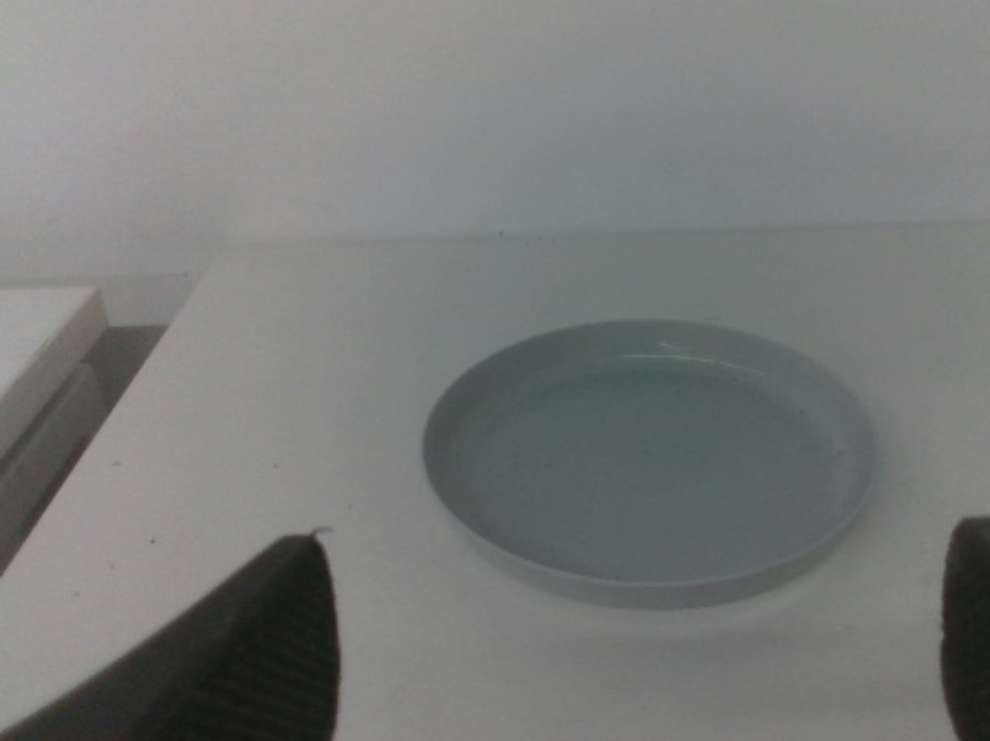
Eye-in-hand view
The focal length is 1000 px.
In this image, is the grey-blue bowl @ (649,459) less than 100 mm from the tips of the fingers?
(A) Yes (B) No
(B) No
